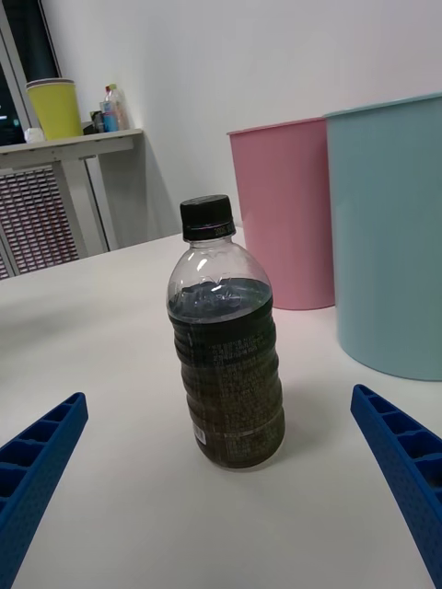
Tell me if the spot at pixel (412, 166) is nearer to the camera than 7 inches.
No

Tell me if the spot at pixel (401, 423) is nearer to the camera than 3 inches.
No

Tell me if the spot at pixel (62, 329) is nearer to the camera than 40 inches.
Yes

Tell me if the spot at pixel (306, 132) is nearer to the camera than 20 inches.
Yes

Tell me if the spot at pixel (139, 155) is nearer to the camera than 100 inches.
Yes

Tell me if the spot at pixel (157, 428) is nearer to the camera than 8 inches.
No

